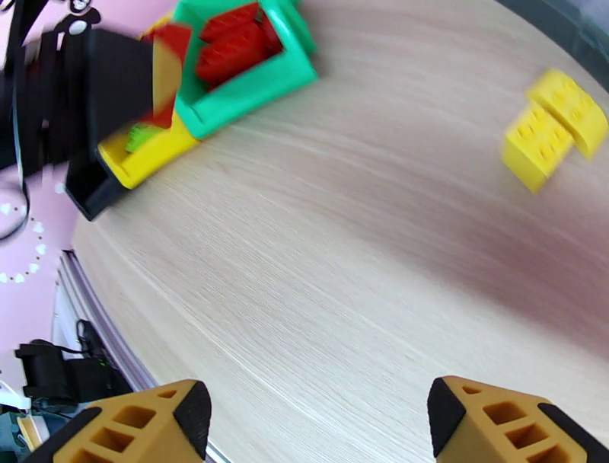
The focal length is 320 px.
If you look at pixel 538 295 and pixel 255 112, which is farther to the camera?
pixel 255 112

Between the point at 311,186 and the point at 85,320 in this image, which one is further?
the point at 85,320

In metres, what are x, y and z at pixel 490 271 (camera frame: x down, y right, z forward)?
(0.019, 0.104, 0.168)

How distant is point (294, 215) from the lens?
0.770 feet

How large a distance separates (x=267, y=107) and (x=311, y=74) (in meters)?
0.07

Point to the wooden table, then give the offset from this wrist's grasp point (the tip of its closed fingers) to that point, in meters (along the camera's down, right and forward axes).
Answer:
(342, 252), offset (-0.041, 0.017, 0.124)

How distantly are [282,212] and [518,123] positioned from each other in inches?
6.86

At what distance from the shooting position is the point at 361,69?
0.23 m

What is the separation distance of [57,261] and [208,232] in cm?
49.6

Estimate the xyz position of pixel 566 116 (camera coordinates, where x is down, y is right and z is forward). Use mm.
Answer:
(-76, 155, 135)

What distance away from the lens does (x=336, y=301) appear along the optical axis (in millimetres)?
211

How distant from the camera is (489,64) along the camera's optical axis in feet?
0.58

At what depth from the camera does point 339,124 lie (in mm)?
228

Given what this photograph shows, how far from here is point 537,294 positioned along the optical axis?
0.15 meters

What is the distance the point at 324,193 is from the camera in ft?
0.74

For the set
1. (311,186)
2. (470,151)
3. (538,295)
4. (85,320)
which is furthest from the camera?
(85,320)

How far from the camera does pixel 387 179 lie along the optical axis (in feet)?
0.67

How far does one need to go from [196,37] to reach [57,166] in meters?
0.24
